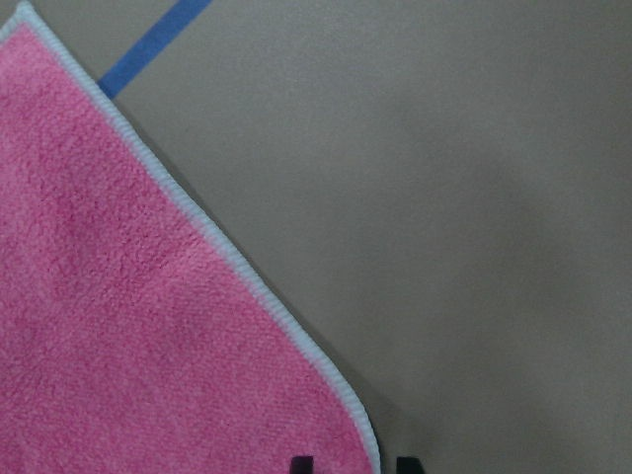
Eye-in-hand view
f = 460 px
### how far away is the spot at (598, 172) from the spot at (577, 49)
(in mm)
Estimated: 43 mm.

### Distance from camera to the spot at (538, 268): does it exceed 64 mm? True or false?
true

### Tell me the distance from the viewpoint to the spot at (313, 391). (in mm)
Approximately 167 mm.

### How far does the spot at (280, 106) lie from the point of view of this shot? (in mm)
172 mm or so.

